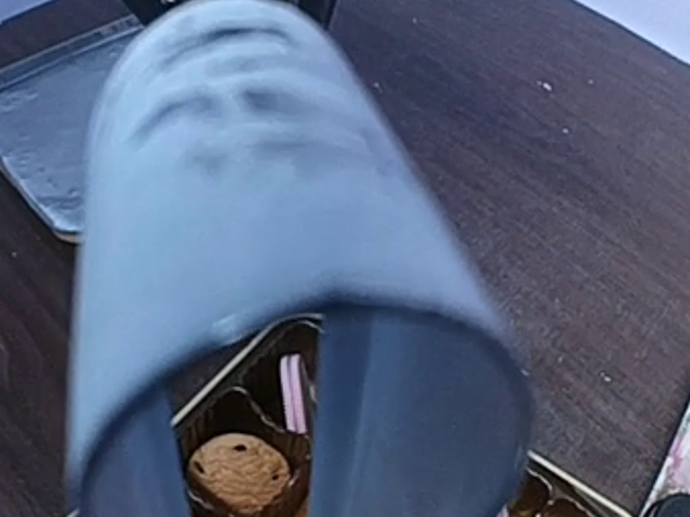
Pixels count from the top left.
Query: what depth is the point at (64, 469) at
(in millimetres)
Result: 282
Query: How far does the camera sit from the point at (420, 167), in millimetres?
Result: 443
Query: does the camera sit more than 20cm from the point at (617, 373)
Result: Yes
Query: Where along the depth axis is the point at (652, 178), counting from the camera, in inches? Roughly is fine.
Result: 19
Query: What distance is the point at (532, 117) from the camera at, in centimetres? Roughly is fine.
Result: 50
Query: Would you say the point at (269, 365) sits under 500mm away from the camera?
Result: Yes
